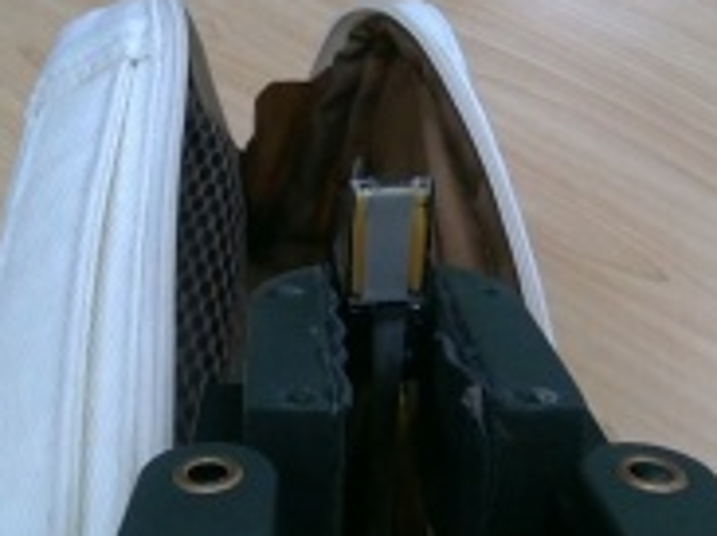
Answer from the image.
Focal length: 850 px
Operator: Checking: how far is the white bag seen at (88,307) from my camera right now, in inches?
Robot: 4.6 inches
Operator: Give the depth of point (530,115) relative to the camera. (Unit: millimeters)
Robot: 317 millimeters
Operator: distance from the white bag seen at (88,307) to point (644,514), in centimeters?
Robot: 8.0 centimeters
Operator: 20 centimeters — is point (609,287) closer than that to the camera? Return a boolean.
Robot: False
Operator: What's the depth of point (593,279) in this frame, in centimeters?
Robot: 26.6 centimeters
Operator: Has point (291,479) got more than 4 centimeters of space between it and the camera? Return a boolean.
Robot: True
